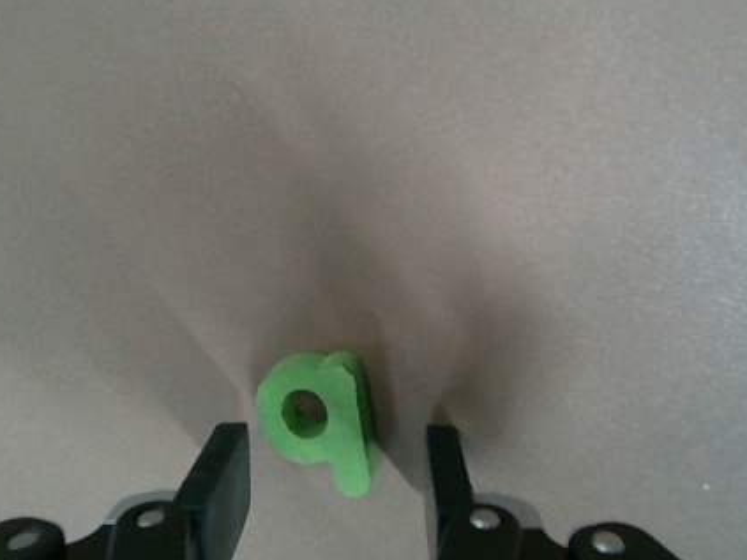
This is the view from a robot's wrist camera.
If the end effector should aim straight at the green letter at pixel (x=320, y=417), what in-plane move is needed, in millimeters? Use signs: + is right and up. -2, 21
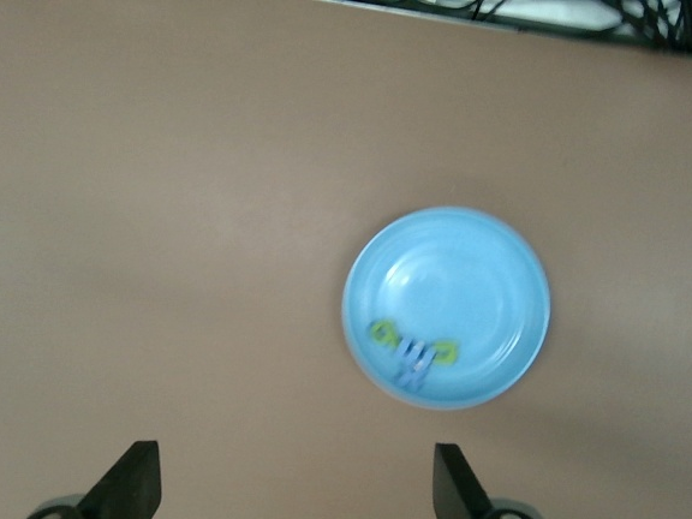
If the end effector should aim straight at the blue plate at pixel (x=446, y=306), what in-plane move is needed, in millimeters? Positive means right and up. 136, 20
